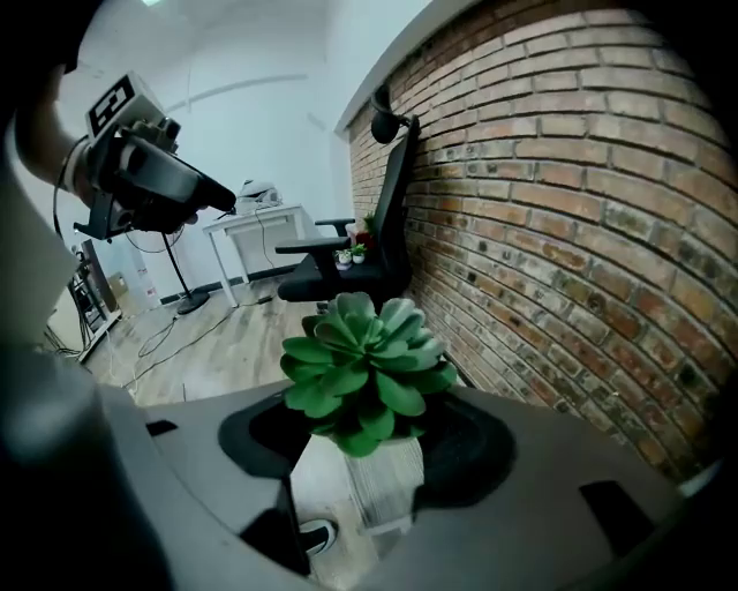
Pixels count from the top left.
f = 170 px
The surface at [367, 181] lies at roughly 1.25 m from the camera.
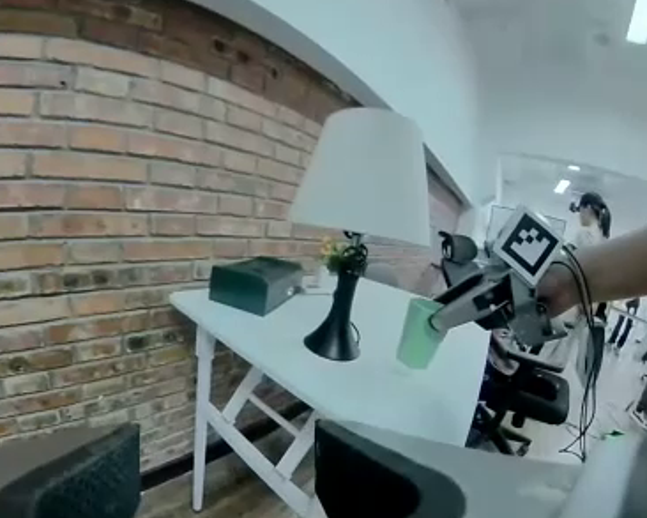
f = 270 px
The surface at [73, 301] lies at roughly 0.40 m from the camera.
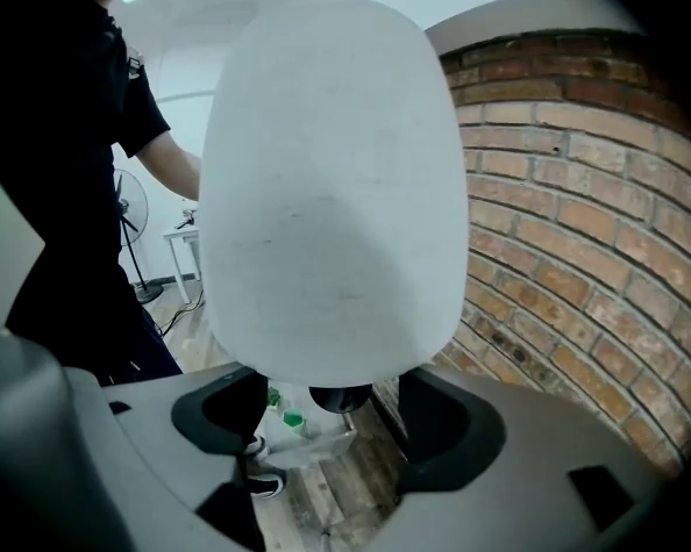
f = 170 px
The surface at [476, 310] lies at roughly 0.39 m from the camera.
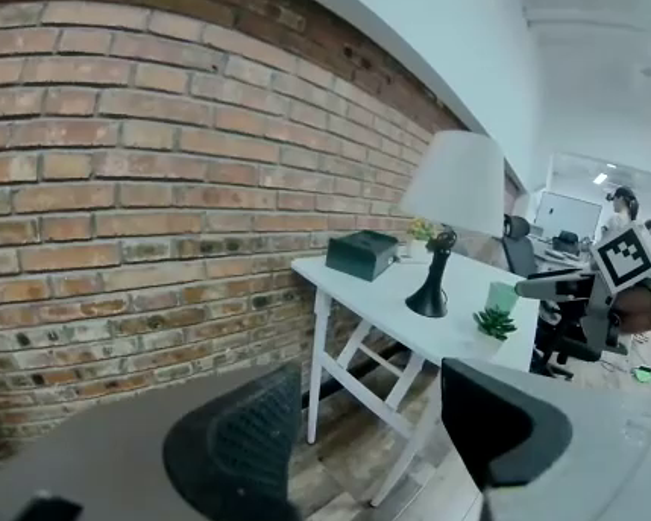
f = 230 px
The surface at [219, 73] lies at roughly 0.42 m from the camera.
